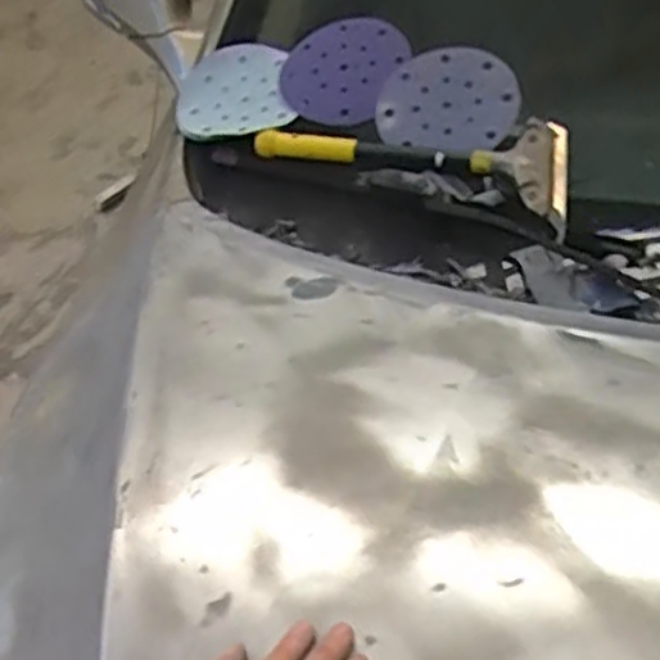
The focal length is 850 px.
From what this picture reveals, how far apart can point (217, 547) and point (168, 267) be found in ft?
1.19

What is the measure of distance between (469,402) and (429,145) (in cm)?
36.2

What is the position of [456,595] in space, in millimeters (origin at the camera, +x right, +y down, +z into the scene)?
(74, 155, 494)

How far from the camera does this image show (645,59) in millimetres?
2276

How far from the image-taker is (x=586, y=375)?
628 mm

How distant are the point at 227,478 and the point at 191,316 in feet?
0.66

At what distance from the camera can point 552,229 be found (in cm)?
82.4

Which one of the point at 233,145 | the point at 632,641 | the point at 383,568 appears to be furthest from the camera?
the point at 233,145

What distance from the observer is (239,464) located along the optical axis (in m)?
0.58

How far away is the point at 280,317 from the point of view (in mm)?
722

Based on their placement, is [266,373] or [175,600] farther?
[266,373]

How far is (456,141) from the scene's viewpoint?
2.904ft

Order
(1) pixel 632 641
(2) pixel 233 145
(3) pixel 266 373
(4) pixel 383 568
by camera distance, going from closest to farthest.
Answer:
1. (1) pixel 632 641
2. (4) pixel 383 568
3. (3) pixel 266 373
4. (2) pixel 233 145

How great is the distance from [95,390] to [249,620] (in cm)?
29.6

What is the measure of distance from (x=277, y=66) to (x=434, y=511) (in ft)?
2.01

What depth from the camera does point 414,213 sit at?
2.766 feet

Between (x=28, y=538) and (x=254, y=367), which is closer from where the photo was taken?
(x=28, y=538)

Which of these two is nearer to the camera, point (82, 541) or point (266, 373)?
point (82, 541)

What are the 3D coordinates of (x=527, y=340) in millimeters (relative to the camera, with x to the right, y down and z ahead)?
(151, 9, 664)

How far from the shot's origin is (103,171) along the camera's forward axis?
2791mm

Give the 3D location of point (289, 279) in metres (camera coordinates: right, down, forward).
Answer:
(-0.036, -0.044, 0.754)

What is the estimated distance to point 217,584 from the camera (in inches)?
20.29

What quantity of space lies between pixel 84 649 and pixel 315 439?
0.672ft
